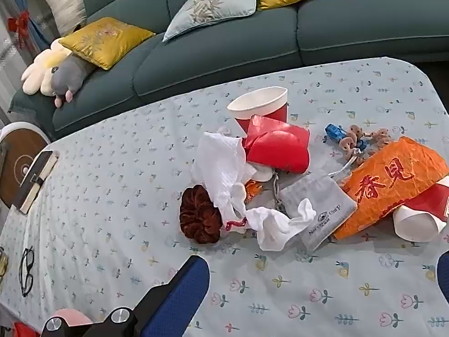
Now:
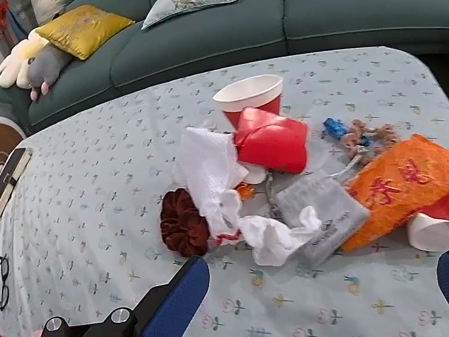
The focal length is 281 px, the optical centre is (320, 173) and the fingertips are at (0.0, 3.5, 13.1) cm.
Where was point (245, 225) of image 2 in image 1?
[249, 213]
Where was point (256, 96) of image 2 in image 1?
[264, 106]
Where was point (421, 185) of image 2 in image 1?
[404, 181]
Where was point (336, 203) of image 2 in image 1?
[330, 197]
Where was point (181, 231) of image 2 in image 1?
[197, 221]
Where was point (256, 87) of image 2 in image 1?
[266, 97]
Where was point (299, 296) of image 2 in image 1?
[295, 278]
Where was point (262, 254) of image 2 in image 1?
[266, 241]
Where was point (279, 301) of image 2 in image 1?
[278, 281]
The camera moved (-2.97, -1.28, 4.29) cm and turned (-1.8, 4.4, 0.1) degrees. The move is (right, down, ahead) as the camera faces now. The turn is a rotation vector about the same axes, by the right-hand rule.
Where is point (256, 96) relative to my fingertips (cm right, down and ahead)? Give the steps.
Same point in image 1: (264, 106)
Lens distortion: small
Without the rotation = (264, 106) rotated by (1.8, -4.4, -0.1) degrees = (240, 95)
Parallax in x = 240 - 256 = -16 px
Pixels from centre = 240 - 320 = -80 px
Depth = (focal length × move right - pixels from centre × move ahead) / parallax = (281 × (-2.97) - (-80) × 4.29) / (-16) = (-834.57 - (-343.2)) / (-16) = -491.37 / (-16) = 30.7 cm
Right of the camera ≈ -7.3 cm
Down from the camera ≈ -8.8 cm
Offset = (right, down, depth) - fingertips = (-7.3, -8.8, 30.7) - (0.0, 3.5, 13.1) = (-7.3, -12.3, 17.6) cm
Would the fingertips close on that exact spot? no
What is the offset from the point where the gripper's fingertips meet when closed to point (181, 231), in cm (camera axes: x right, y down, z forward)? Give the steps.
Same point in image 1: (197, 221)
Lens distortion: too large to triangulate
Estimated depth ≈ 28.2 cm
Right of the camera ≈ -15.6 cm
Down from the camera ≈ 6.5 cm
Offset = (right, down, depth) - fingertips = (-15.6, 6.5, 28.2) - (0.0, 3.5, 13.1) = (-15.6, 3.0, 15.1) cm
Would the fingertips close on that exact spot? no
